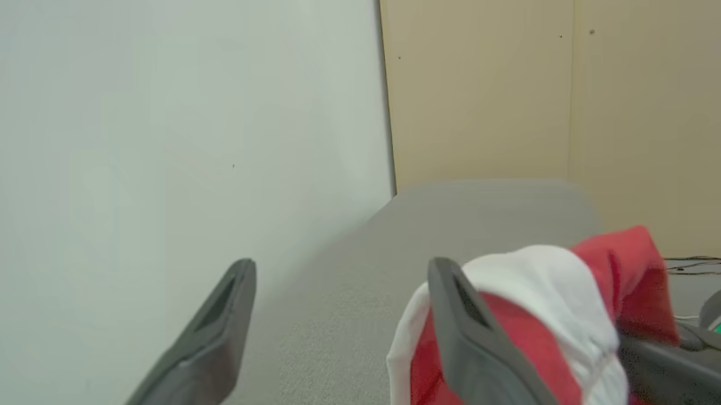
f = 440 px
Along the camera's viewing axis, the beige panel at (567, 54) is 123 centimetres out.
The image puts pixel (614, 175) at a depth of 130 centimetres.
Measured from the camera, pixel (124, 314) is 56 centimetres away.
